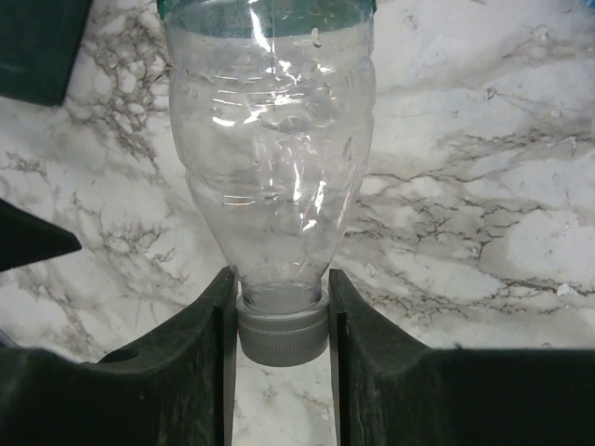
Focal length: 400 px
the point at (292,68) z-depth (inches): 4.2
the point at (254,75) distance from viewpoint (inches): 4.1
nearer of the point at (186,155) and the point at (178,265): point at (186,155)
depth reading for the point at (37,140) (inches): 20.1
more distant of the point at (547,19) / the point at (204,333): point at (547,19)
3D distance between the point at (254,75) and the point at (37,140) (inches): 20.5
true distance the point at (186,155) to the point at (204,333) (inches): 2.0
